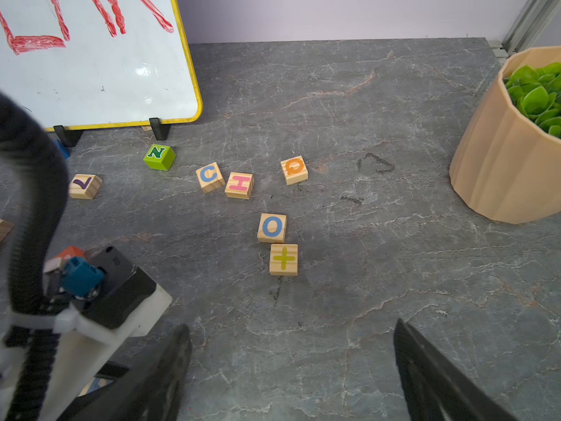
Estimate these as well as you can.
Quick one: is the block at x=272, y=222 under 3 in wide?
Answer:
Yep
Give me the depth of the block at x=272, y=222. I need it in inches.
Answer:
10.9 in
